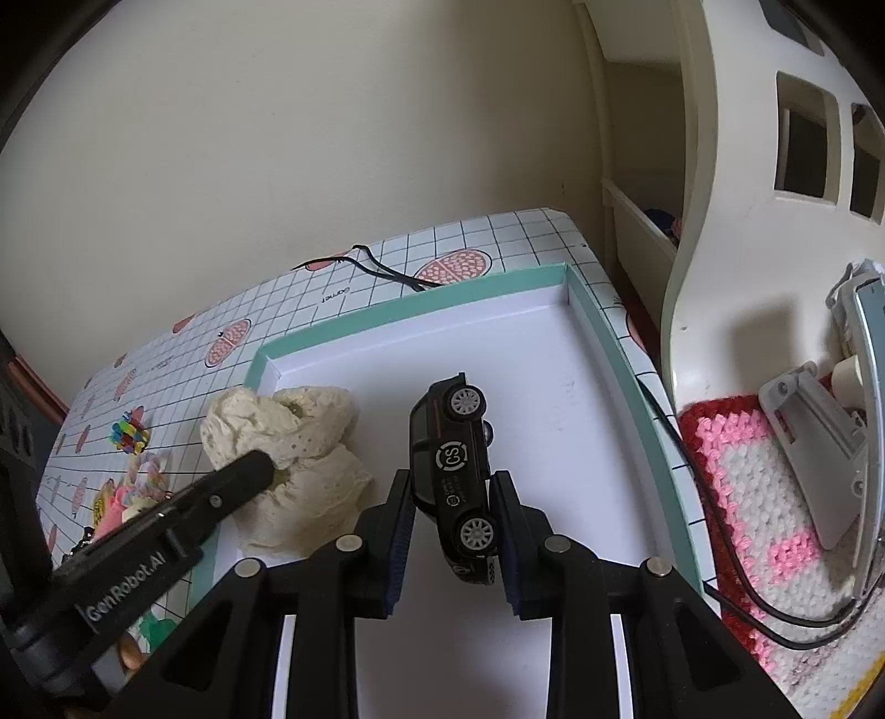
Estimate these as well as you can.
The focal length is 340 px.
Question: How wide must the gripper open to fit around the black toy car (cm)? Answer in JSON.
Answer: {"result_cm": 2.4}

